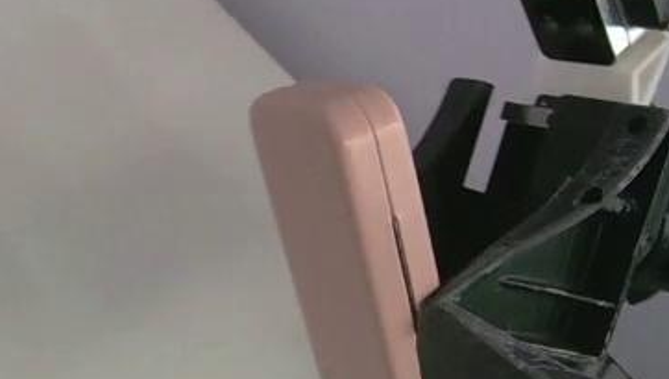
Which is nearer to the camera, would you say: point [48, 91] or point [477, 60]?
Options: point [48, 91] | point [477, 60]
point [48, 91]

